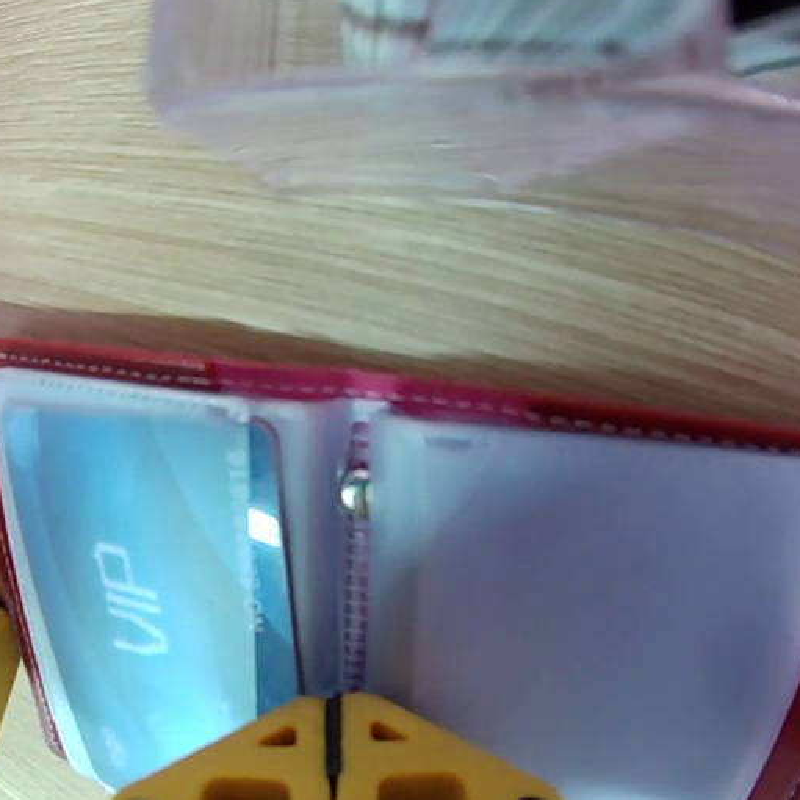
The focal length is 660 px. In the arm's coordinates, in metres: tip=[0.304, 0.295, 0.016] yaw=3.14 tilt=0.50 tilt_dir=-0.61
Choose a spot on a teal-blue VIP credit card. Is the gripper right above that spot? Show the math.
Teal-blue VIP credit card: at (133, 578)
Where the gripper would land: (365, 689)
Offset right in the picture ~ -0.033 m
Offset up in the picture ~ 0.019 m
Picture right, in the arm's axes = (cos(yaw), sin(yaw)) = (cos(3.14), sin(3.14)) = (-1.000, 0.002)
Picture up, in the arm's axes = (-sin(yaw), cos(yaw)) = (-0.002, -1.000)
Move = offset right * picture right + offset up * picture up = -0.033 * (-1.000, 0.002) + 0.019 * (-0.002, -1.000) = (0.033, -0.019) m
Goal = tip + move = (0.304, 0.295) + (0.033, -0.019) = (0.337, 0.276) m
Length of the move = sqrt(0.033**2 + (-0.019)**2) = 0.038 m
Lined up (within 0.02 m)? 0.038 >= 0.02, so no
